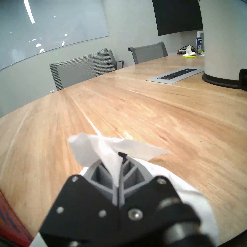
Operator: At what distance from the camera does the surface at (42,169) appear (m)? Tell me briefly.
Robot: Close to 0.167 m.
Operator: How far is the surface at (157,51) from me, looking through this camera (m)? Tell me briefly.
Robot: It's 1.145 m away.
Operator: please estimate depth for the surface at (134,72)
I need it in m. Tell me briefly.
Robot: It's about 0.643 m away.
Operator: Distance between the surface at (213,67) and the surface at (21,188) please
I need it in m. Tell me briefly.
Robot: Straight line: 0.482 m.
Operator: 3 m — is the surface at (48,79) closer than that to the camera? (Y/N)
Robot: Y.
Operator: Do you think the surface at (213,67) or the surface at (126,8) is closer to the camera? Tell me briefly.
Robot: The surface at (213,67) sits closer.
